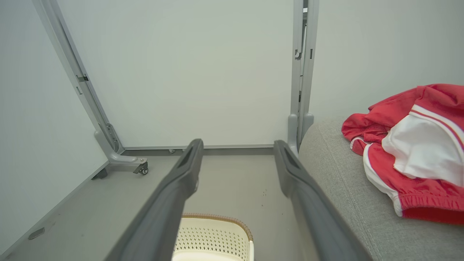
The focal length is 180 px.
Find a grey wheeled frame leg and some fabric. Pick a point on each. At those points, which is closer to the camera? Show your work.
Grey wheeled frame leg: pixel (115, 158), depth ≈ 90.6 cm
Fabric: pixel (406, 137), depth ≈ 26.0 cm
Compare the depths: 26.0 < 90.6
Closer: fabric
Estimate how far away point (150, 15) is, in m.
0.678
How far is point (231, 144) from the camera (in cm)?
91.4
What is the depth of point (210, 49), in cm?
71.1
